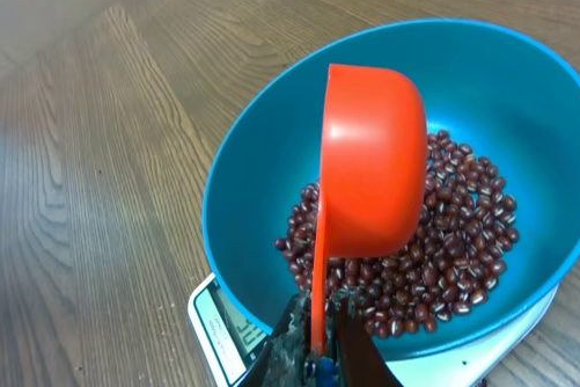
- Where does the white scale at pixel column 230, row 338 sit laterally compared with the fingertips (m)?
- Left: 0.060 m.
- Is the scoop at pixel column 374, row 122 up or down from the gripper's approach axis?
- Up.
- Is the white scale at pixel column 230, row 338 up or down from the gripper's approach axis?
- Down.
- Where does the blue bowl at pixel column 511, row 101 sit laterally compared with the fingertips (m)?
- Right: 0.088 m.
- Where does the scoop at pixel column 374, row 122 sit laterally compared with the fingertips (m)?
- Right: 0.012 m.
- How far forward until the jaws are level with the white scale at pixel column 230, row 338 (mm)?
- 93 mm.
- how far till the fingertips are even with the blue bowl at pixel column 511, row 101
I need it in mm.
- 111 mm.
